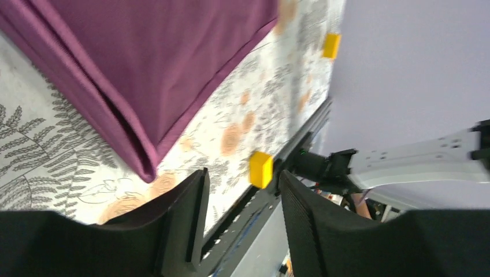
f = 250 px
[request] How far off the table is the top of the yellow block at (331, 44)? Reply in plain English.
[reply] The top of the yellow block at (331, 44) is 2.5 centimetres above the table.
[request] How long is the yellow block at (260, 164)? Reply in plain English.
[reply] End to end, the yellow block at (260, 164) spans about 5.7 centimetres.
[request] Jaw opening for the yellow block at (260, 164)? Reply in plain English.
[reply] The yellow block at (260, 164) has a width of 3.6 centimetres.
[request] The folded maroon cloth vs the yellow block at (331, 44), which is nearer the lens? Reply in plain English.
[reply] Between the folded maroon cloth and the yellow block at (331, 44), the one closer to the camera is the folded maroon cloth.
